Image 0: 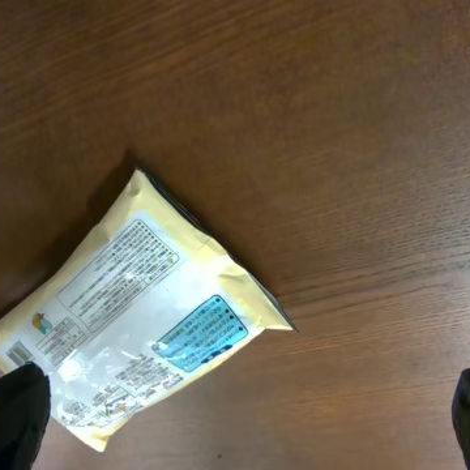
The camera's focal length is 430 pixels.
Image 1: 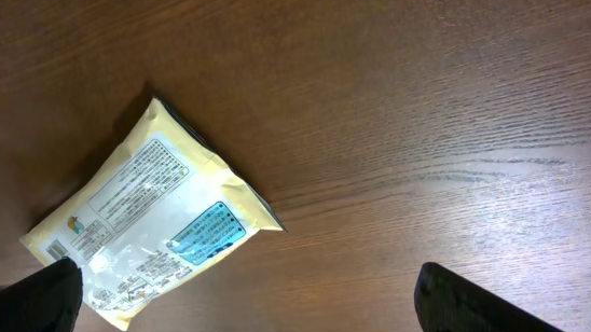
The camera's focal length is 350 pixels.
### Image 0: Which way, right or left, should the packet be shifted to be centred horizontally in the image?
right

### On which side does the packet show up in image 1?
left

